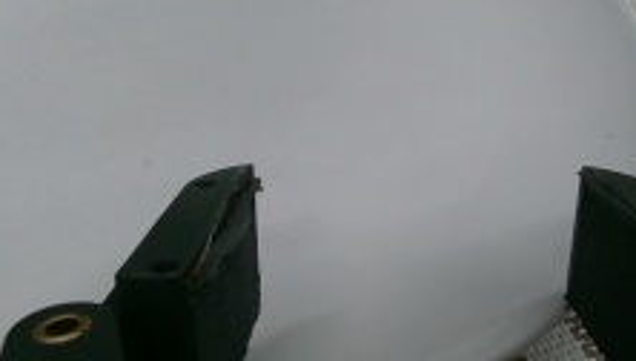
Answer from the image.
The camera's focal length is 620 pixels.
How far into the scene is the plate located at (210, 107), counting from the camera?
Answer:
Around 15.8 centimetres.
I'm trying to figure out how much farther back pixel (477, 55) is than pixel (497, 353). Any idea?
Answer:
6.6 centimetres, approximately.
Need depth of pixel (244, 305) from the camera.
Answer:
8.8 centimetres.
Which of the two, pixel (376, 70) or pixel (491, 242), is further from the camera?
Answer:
The more distant is pixel (376, 70).
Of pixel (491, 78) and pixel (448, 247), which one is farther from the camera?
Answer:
Pixel (491, 78) is farther.
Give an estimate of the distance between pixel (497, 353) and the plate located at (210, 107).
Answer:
Close to 9.3 centimetres.
